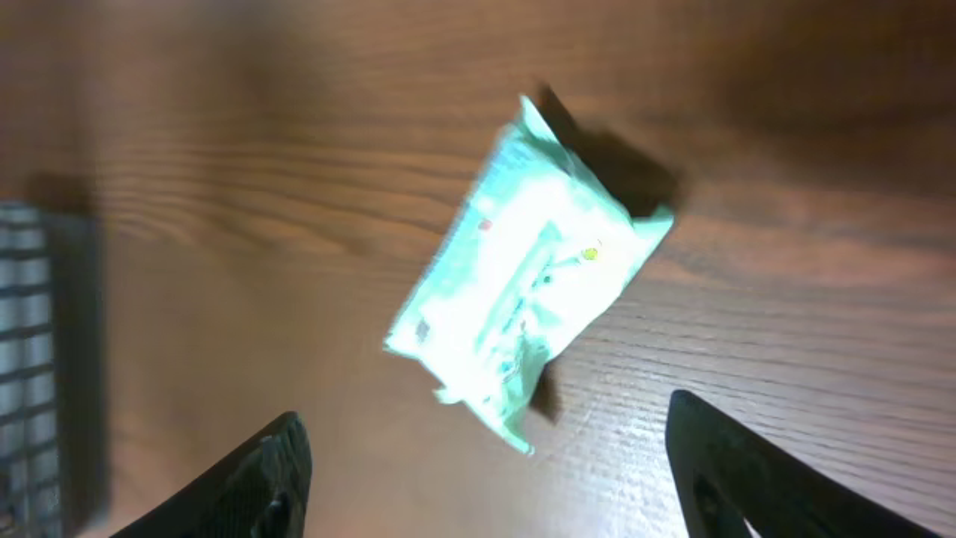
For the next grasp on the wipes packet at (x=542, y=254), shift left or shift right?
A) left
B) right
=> B) right
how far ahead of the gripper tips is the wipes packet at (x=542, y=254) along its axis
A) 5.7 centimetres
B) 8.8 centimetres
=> B) 8.8 centimetres
